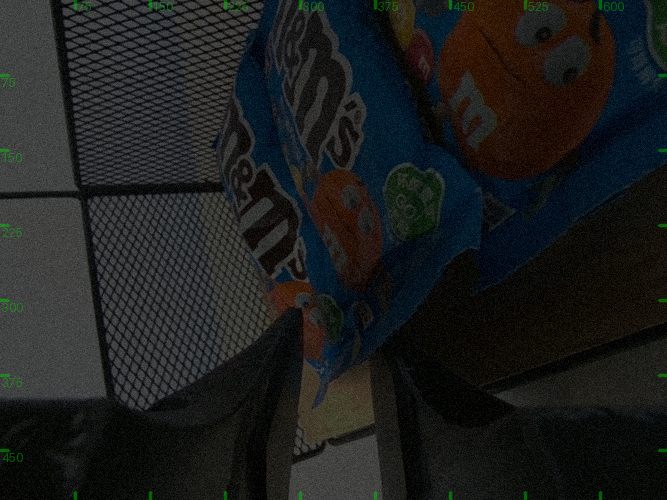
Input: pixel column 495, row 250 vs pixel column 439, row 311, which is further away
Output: Probably pixel column 439, row 311.
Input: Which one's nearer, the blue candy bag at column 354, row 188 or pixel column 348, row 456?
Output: The blue candy bag at column 354, row 188 is closer.
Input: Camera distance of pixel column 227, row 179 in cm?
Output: Depth: 17.3 cm.
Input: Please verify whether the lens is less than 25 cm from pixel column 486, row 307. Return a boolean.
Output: True
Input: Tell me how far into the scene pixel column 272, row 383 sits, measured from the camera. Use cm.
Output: Depth: 8.8 cm.
